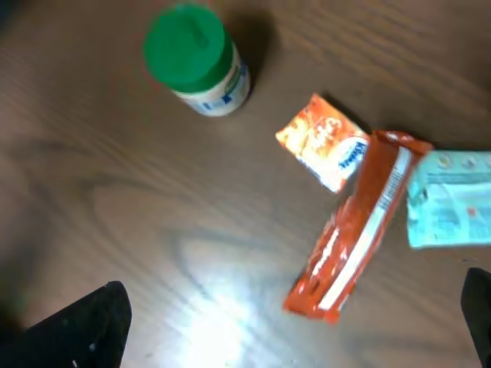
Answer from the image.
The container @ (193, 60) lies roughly 8.4 inches from the fingertips.
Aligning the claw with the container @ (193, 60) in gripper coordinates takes 2.8 inches left and 2.0 inches up.
